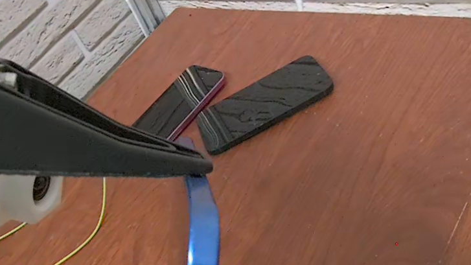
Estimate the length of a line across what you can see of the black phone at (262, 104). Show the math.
Physical size ≈ 14.5 cm
Edges: (201, 137), (325, 71)
Size in pixels = √((325 − 201)² + (137 − 71)²) = 140 px
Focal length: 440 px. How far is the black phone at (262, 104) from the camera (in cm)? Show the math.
Depth = focal length × physical size ÷ size in pixels = 440 × 14.5 ÷ 140 = 45.6 cm
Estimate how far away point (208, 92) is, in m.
0.508
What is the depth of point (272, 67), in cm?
50.9
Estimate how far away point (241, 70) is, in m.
0.526
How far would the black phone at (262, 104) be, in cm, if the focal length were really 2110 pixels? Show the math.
Depth = focal length × physical size ÷ size in pixels = 2110 × 14.5 ÷ 140 = 218.5 cm
